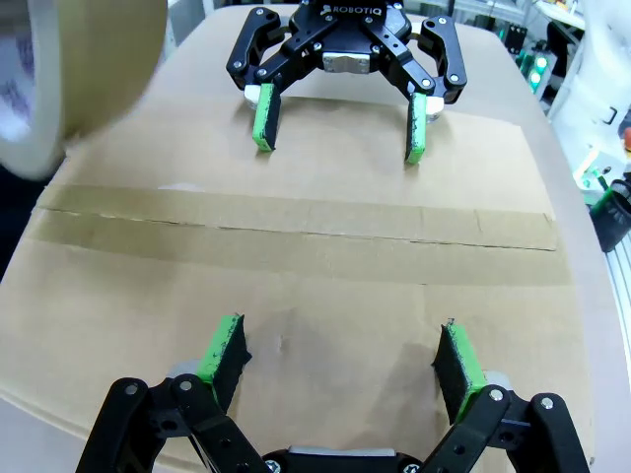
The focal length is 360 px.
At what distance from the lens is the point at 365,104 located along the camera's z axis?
0.809ft

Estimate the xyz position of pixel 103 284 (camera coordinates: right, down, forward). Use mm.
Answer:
(-114, 23, 168)

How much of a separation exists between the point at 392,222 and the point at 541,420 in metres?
0.130

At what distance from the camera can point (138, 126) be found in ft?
0.781

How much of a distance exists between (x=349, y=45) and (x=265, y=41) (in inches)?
2.42

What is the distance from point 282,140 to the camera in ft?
0.737

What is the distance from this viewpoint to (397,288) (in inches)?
6.60

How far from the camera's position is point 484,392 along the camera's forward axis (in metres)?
0.090

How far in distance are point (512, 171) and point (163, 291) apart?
22.2 centimetres

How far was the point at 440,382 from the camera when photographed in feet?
0.460

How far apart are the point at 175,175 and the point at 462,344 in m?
0.185

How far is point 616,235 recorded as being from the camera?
43.1cm

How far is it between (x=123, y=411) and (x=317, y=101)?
0.230 metres

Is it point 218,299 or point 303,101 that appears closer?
point 218,299

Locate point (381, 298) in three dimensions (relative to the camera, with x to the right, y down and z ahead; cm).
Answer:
(3.1, 2.7, 16.5)

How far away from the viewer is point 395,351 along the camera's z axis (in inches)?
5.93

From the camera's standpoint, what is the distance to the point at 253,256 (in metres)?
0.177

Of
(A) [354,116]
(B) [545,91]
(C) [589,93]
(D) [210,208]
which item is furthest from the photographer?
(B) [545,91]

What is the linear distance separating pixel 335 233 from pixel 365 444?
4.03 inches

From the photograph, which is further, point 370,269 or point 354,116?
point 354,116

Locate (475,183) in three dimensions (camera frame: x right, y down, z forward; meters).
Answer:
(0.099, -0.036, 0.204)

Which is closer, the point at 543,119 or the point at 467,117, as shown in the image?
the point at 467,117

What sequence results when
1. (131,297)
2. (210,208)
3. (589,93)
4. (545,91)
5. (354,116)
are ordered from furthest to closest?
(545,91)
(589,93)
(354,116)
(210,208)
(131,297)
